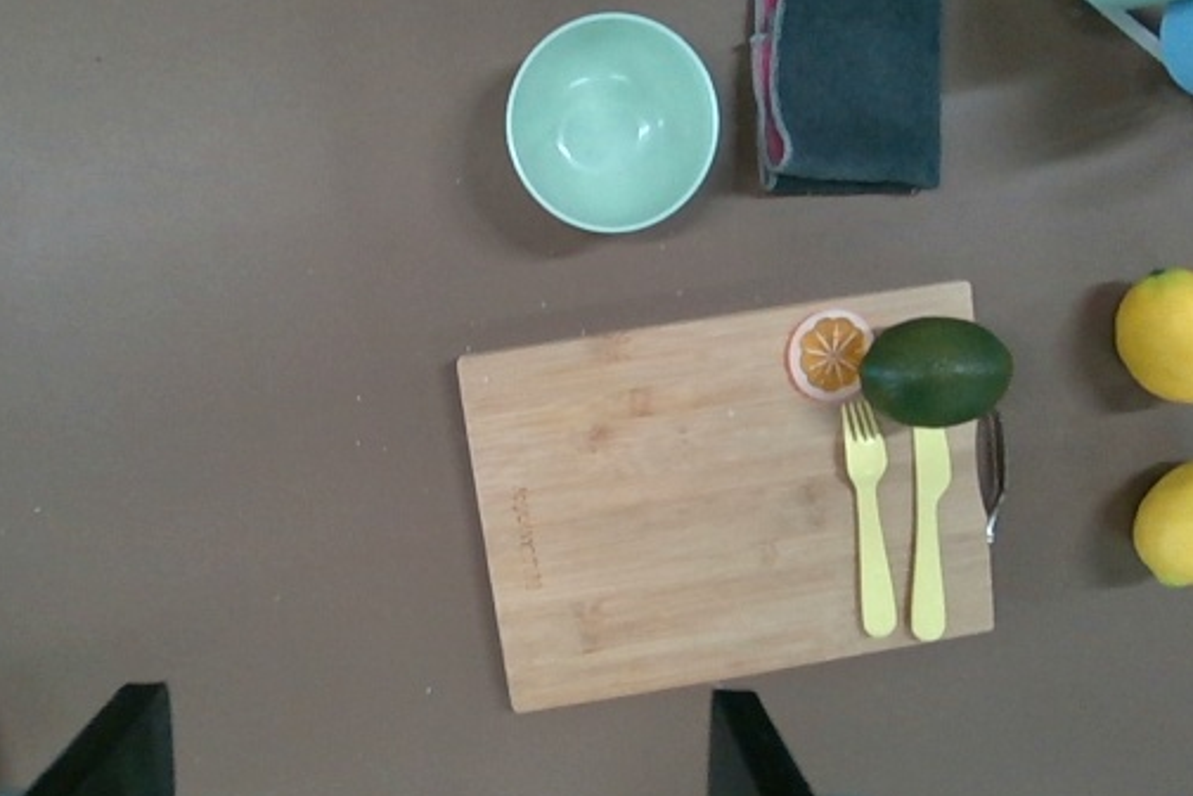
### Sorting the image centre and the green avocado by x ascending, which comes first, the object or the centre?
The centre

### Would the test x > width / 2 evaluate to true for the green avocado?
Yes

